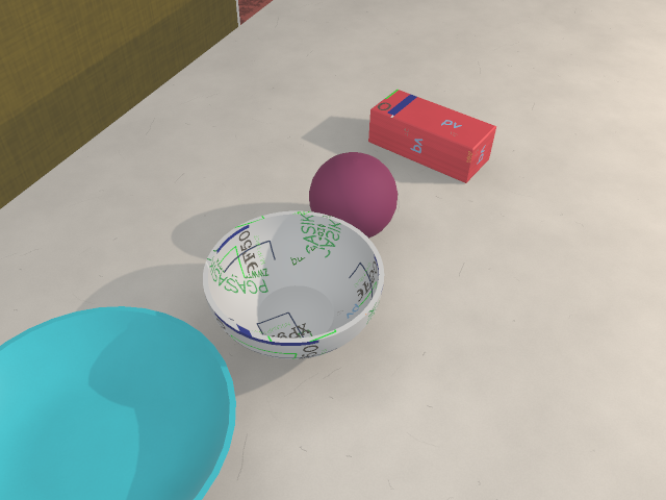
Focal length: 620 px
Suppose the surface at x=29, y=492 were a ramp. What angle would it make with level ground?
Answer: about 0 degrees
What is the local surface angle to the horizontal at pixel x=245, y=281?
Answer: about 43 degrees
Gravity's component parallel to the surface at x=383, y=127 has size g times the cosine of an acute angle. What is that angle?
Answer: about 0 degrees
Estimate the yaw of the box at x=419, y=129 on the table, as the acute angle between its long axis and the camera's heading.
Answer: about 54 degrees
